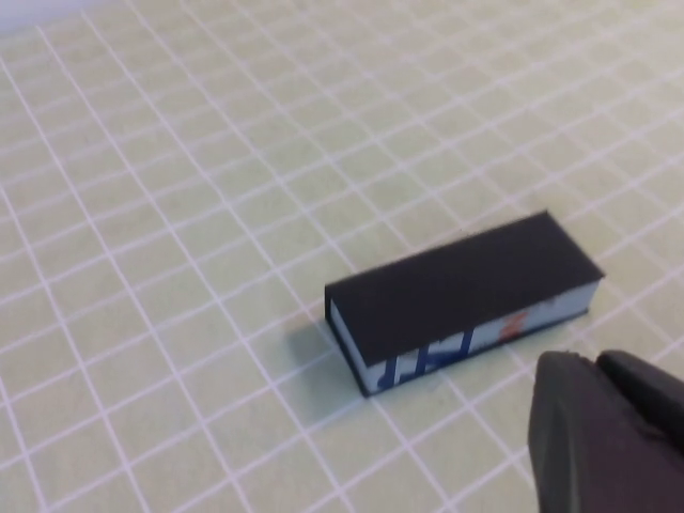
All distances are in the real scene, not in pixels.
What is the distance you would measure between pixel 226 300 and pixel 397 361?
5.27 inches

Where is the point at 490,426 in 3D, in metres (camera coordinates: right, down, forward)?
(0.091, 0.097, 0.388)

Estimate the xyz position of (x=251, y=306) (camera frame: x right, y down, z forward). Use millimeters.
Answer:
(-60, 28, 445)

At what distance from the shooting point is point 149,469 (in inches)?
14.77

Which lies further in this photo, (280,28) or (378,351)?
(280,28)

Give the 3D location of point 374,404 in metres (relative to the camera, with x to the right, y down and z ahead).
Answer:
(0.023, 0.086, 0.398)

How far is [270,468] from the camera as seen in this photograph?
0.375 meters

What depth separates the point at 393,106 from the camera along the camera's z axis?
1.893ft

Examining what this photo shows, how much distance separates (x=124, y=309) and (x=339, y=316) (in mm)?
155

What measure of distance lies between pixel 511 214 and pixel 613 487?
440 millimetres

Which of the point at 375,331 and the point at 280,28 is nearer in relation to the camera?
the point at 375,331

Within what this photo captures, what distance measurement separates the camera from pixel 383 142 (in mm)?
548

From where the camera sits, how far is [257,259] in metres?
0.471

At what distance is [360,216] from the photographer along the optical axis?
496 mm

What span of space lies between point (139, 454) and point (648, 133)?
0.470 m

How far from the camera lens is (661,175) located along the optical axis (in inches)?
20.38

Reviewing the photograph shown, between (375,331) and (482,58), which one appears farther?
(482,58)

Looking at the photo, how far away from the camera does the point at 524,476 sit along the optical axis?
1.210 ft

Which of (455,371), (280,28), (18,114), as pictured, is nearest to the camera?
(455,371)

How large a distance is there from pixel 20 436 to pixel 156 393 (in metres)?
0.081

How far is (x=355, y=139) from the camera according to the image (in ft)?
1.809

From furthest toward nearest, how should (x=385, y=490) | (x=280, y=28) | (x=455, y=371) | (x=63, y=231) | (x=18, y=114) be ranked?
(x=280, y=28), (x=18, y=114), (x=63, y=231), (x=455, y=371), (x=385, y=490)

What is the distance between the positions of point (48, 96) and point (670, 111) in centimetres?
55.3
